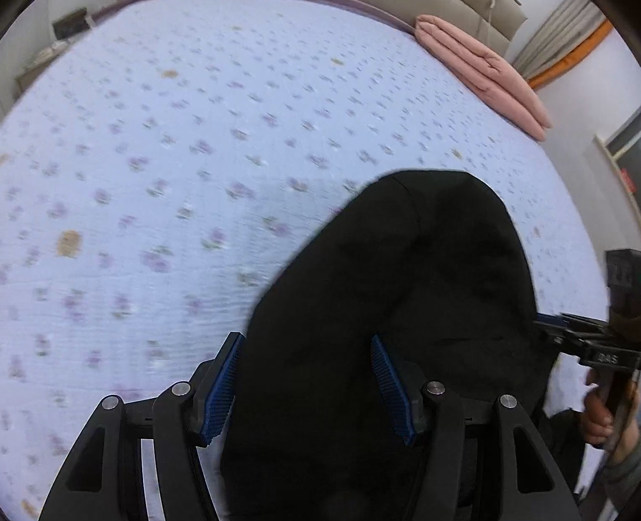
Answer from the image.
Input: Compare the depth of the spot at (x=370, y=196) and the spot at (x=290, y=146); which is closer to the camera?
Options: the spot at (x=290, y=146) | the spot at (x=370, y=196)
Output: the spot at (x=370, y=196)
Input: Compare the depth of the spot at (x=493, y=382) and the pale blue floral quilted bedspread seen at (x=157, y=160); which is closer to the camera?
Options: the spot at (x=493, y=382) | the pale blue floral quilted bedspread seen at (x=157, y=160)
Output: the spot at (x=493, y=382)
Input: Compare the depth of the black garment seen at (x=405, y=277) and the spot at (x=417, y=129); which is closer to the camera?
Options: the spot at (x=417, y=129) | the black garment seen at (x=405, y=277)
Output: the black garment seen at (x=405, y=277)
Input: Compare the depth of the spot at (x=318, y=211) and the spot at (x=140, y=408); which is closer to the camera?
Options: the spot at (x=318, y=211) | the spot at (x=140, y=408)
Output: the spot at (x=140, y=408)
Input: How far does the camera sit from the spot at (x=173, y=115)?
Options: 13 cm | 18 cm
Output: 18 cm
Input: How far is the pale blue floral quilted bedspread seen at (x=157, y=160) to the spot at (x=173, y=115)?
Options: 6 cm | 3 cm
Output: 6 cm
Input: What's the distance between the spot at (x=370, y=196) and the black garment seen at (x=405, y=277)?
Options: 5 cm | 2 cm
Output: 5 cm
